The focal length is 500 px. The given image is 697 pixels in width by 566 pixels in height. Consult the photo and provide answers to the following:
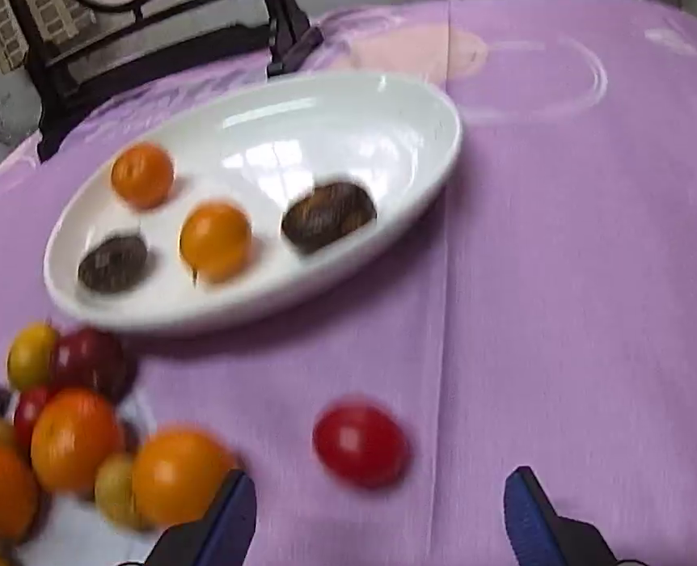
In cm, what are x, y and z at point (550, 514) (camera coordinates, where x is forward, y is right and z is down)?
(8.6, 4.1, 4.6)

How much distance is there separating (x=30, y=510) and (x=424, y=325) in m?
0.18

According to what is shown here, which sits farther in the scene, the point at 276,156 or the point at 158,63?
the point at 158,63

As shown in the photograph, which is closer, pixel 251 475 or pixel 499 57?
pixel 251 475

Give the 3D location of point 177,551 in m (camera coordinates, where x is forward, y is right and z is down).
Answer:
(0.080, -0.033, 0.049)

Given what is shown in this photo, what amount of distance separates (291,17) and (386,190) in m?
0.32

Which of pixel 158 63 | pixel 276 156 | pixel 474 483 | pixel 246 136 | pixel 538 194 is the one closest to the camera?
pixel 474 483

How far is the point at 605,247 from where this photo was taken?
195mm

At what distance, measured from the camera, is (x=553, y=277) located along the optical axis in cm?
19.0

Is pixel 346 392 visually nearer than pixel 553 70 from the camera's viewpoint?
Yes

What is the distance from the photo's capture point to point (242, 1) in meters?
1.01

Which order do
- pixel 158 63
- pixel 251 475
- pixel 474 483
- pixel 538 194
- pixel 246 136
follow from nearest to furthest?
1. pixel 474 483
2. pixel 251 475
3. pixel 538 194
4. pixel 246 136
5. pixel 158 63

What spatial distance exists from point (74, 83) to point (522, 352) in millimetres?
685

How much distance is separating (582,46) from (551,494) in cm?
36.6

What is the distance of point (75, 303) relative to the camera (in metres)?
0.21

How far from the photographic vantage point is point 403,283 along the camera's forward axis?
0.21 metres

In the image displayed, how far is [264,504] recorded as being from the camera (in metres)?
0.15

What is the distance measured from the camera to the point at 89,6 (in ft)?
1.63

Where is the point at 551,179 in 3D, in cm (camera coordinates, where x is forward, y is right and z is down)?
(23.6, 10.2, -5.5)

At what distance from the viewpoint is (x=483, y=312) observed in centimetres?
18.8

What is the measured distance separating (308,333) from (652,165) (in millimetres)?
200

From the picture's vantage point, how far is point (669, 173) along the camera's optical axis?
220mm

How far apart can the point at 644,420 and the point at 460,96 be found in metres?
0.26
